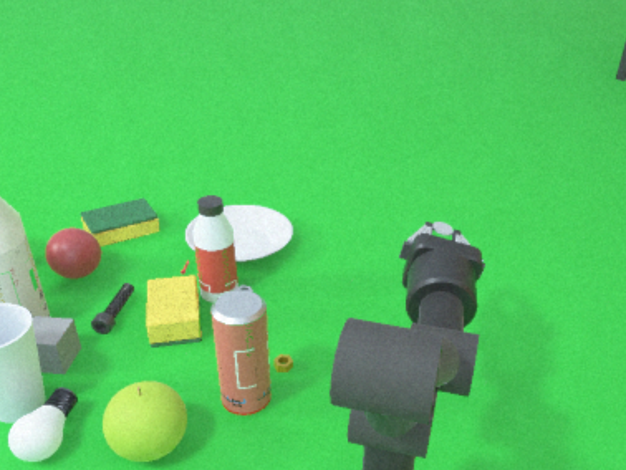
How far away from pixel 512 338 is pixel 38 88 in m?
1.170

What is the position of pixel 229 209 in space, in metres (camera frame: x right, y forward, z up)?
(-0.126, 1.026, 0.038)

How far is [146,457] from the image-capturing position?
62.6 cm

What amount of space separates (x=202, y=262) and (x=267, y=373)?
20.6cm

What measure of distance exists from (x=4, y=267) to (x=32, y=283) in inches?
1.73

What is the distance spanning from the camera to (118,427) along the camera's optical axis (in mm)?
617

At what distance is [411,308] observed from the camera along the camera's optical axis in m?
0.608

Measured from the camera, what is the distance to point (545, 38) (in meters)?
1.943

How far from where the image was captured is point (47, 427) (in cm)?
64.1

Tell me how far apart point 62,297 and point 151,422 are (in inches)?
12.81

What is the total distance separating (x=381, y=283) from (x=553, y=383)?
0.889 ft

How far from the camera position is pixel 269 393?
0.704m

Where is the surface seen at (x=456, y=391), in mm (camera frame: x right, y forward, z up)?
(118, 524, -129)

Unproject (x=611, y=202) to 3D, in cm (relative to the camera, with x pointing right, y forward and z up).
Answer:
(52.1, 110.0, 5.7)

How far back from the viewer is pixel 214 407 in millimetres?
711

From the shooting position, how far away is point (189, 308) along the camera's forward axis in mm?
797

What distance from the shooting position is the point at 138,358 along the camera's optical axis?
0.779 m
